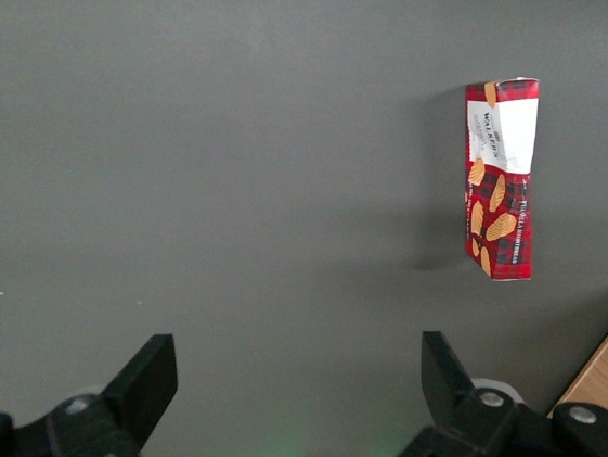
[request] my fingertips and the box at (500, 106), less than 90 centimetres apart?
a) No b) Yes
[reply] b
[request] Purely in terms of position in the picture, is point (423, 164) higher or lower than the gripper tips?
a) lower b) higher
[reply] b
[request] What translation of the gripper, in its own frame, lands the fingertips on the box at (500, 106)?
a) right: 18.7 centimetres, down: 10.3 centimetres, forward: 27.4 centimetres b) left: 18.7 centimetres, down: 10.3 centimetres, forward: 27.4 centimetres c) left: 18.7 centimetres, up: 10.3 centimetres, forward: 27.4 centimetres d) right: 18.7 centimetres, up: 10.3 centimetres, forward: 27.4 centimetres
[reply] d
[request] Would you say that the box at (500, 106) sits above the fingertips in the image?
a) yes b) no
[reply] a
